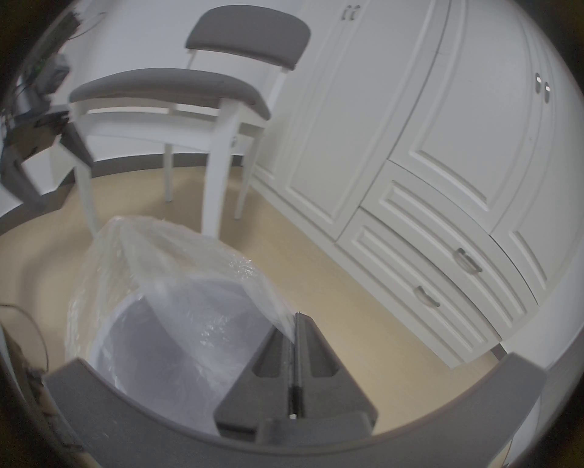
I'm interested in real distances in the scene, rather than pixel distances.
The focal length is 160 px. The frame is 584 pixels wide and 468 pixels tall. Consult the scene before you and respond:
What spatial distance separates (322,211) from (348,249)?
192 millimetres

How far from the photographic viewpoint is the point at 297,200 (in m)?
0.73

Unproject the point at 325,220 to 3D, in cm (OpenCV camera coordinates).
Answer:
(14.3, -6.1, 65.3)

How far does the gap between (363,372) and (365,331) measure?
0.453 ft

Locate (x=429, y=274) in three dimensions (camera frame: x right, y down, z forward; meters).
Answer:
(0.452, 0.129, 0.406)

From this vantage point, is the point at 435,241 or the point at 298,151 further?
the point at 298,151

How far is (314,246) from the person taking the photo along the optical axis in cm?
71.5

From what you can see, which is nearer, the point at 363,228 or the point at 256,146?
the point at 256,146

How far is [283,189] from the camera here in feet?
2.54

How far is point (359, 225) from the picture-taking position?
55.3cm

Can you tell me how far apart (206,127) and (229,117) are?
1.32 inches

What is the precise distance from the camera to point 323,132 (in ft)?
1.83

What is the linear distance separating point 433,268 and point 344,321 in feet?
1.10

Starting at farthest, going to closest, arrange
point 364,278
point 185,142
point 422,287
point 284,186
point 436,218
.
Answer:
1. point 284,186
2. point 364,278
3. point 422,287
4. point 436,218
5. point 185,142

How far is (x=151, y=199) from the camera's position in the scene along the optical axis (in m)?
0.55

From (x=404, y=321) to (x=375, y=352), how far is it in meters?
0.22

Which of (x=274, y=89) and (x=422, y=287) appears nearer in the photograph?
(x=274, y=89)

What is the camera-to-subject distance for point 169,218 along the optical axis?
1.693ft

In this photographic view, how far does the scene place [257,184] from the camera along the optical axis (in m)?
0.92

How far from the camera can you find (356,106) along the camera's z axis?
44.0 cm

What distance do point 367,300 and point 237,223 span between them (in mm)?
617

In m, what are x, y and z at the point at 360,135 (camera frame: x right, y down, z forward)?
(0.239, -0.345, 0.464)

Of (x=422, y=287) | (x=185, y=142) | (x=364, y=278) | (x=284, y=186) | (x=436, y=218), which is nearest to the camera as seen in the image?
(x=185, y=142)
